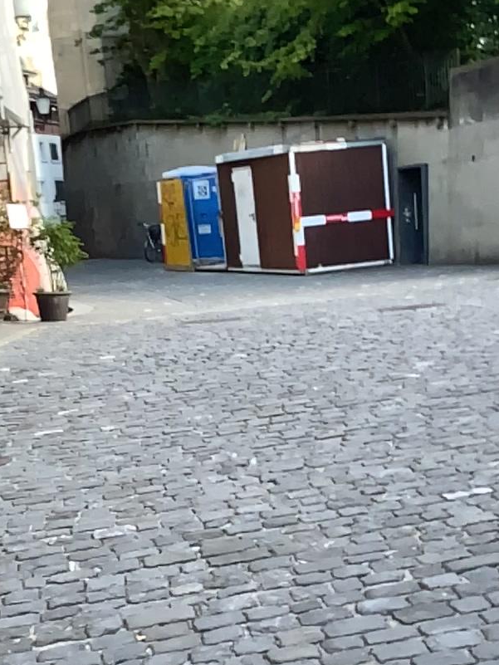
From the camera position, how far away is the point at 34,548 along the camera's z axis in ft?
16.2

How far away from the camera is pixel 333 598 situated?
396 cm

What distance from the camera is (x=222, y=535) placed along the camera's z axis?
4.80m

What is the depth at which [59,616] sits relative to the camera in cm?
412

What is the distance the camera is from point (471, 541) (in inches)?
172
